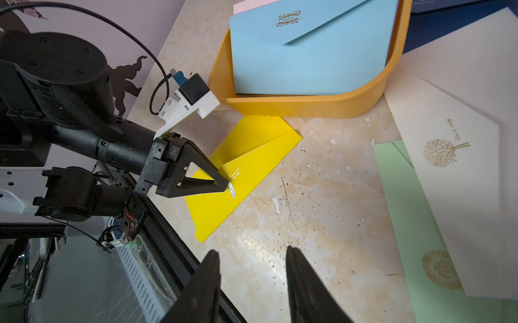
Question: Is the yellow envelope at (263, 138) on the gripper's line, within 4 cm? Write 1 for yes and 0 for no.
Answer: 1

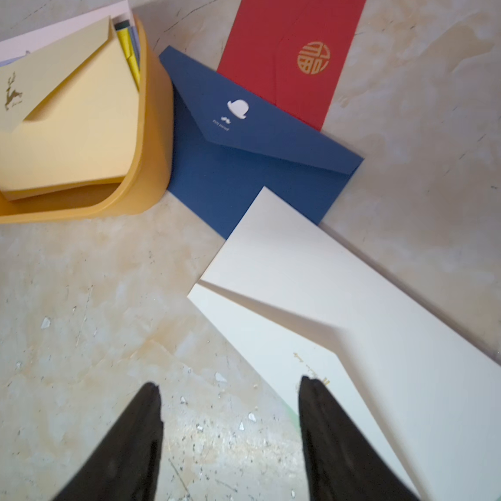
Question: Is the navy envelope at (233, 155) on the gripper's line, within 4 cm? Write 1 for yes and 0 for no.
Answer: 1

